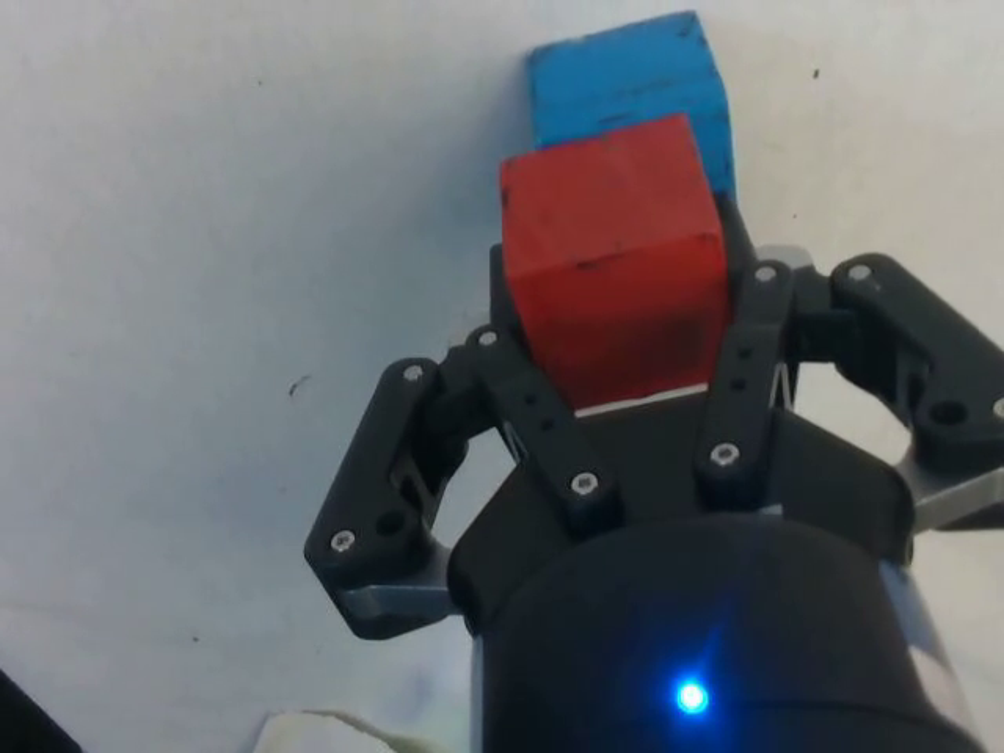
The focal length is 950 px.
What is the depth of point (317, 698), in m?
0.569
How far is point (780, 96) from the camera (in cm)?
29.3
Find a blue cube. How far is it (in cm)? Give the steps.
Pixel: (634, 87)
Endpoints: (532, 122), (728, 103)
Size in pixels = √((728 - 532)² + (122 - 103)²) = 197 px
True size ≈ 5.0 cm
Depth = focal length × true size / size in pixels = 950 × 5.0 / 197 = 24.1 cm
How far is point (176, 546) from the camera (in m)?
0.458
